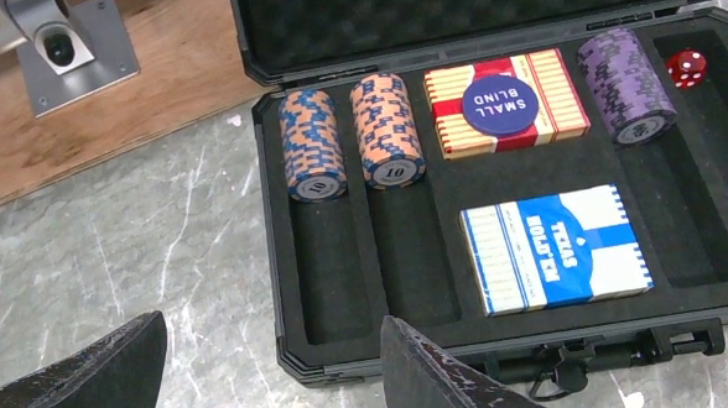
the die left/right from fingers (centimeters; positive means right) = 27
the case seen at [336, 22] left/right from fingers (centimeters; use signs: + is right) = 3
